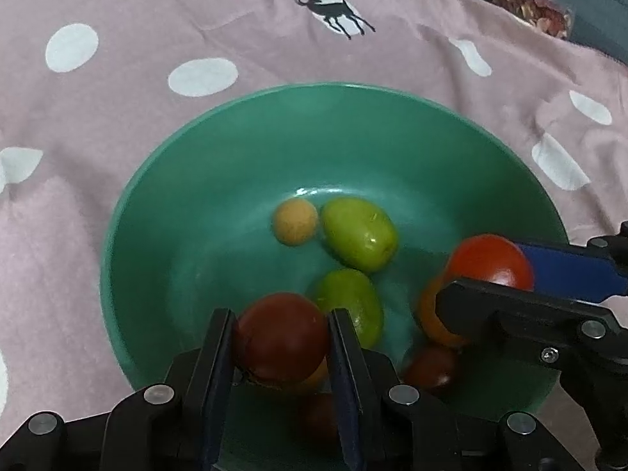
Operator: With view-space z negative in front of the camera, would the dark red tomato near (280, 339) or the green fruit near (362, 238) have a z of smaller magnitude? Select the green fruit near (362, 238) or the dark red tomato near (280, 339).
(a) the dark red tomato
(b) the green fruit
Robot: (a) the dark red tomato
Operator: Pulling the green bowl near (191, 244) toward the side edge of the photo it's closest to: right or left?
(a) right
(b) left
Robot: (b) left
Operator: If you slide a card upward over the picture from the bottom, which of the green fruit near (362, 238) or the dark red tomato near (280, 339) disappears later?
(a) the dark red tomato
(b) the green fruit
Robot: (b) the green fruit
